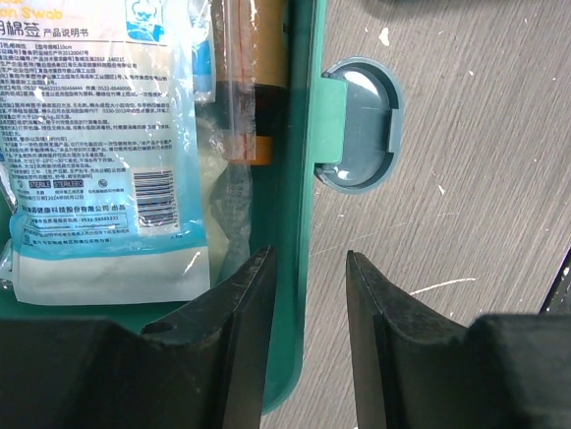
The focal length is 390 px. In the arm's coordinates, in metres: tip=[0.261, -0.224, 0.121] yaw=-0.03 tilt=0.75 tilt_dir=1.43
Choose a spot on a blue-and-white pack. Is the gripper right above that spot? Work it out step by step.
Blue-and-white pack: at (99, 160)
Spot straight below the gripper: (308, 256)
Gap right in the picture ~ -0.082 m
Gap up in the picture ~ 0.036 m
Picture right, in the arm's axes = (cos(yaw), sin(yaw)) = (cos(-0.03), sin(-0.03)) = (1.000, -0.030)
Picture up, in the arm's axes = (-sin(yaw), cos(yaw)) = (0.030, 1.000)
Move = gap right * picture right + gap up * picture up = -0.082 * (1.000, -0.030) + 0.036 * (0.030, 1.000) = (-0.081, 0.038) m
New position = tip + move = (0.261, -0.224) + (-0.081, 0.038) = (0.180, -0.186) m
Length of the move = sqrt((-0.081)**2 + 0.038**2) = 0.089 m
Lined up (within 0.02 m)? 0.089 >= 0.02, so no
